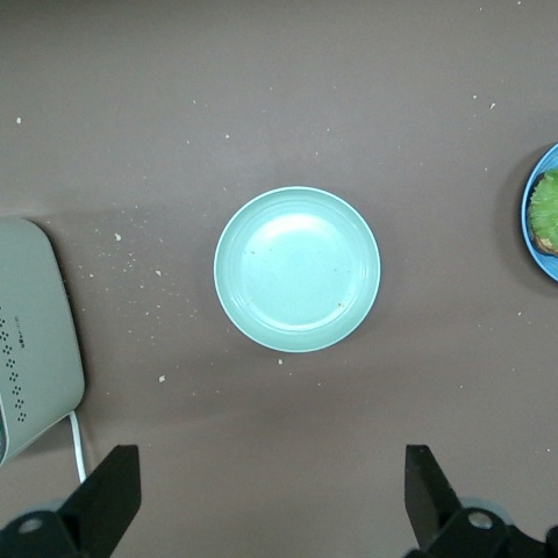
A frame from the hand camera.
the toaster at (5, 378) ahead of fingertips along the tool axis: 237 millimeters
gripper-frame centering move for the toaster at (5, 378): 259 millimeters left; 44 millimeters down
